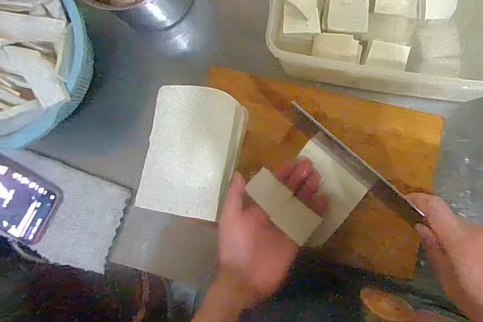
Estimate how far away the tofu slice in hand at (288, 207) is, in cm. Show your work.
Endpoints: (250, 178), (312, 234)
True size ≈ 8.9 cm
Size in pixels = √((312 − 250)² + (234 − 178)²) = 84 px
Focal length ≈ 340 px
Distance = focal length × true size ÷ size in pixels = 340 × 8.9 ÷ 84 = 36.0 cm
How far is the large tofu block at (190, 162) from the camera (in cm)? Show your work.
Endpoints: (207, 86), (179, 216)
True size ≈ 14.6 cm
Size in pixels = √((207 − 179)² + (216 − 86)²) = 133 px
Distance = focal length × true size ÷ size in pixels = 340 × 14.6 ÷ 133 = 37.3 cm
